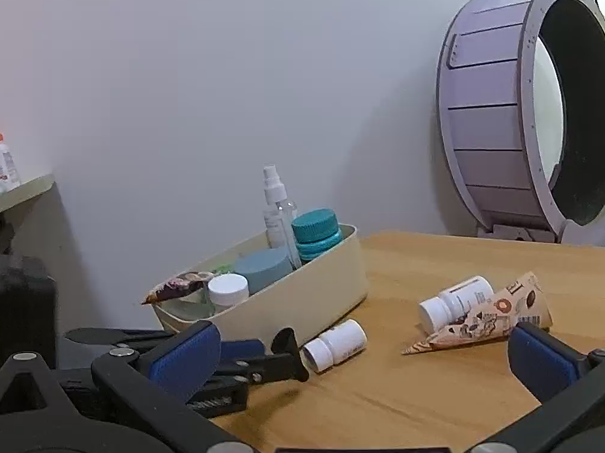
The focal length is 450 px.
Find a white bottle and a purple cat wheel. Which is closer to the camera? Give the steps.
White bottle: at (446, 308), depth ≈ 34.4 cm
Purple cat wheel: at (577, 200), depth ≈ 146.5 cm
Comparison: 34.4 < 146.5
Closer to the camera: white bottle
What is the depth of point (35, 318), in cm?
16.4
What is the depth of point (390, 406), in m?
0.287
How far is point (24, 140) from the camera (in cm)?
68.8
